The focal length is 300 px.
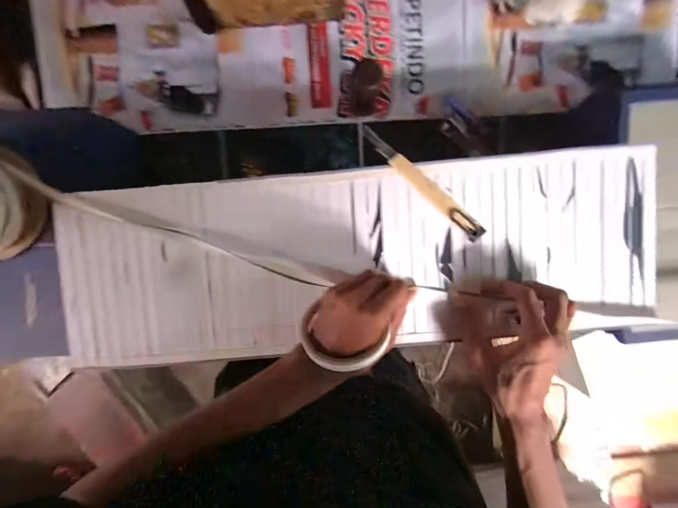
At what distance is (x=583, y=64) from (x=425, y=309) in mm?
487

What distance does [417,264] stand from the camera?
0.339 m

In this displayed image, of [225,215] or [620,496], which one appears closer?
[225,215]

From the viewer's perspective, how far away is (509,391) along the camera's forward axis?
28.9 centimetres

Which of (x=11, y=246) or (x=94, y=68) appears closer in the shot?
(x=11, y=246)

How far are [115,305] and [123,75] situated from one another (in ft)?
1.172

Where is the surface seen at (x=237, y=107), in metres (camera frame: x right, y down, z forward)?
(-0.159, -0.230, 0.467)

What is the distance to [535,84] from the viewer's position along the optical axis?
468mm

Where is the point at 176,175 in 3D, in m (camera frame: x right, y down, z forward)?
(-0.254, -0.123, 0.469)

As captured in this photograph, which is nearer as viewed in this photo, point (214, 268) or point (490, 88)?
point (214, 268)

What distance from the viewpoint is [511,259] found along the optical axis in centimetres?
33.8

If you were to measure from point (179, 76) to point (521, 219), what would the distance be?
0.527 meters

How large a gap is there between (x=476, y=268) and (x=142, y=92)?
0.544 meters

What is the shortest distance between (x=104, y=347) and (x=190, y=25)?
1.536 ft

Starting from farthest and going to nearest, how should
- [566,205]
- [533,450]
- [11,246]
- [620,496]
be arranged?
1. [620,496]
2. [11,246]
3. [566,205]
4. [533,450]

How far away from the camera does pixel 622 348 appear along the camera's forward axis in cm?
105.9

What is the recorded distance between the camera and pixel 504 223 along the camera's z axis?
1.099ft

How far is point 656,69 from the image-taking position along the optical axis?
1.467 ft

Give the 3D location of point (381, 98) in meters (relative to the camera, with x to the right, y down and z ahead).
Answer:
(0.066, -0.242, 0.463)

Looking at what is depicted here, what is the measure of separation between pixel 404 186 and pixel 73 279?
0.396 metres

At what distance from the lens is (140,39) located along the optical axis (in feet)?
1.480

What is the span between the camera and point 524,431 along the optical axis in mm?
286

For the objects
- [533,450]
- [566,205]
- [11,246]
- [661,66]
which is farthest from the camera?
[661,66]
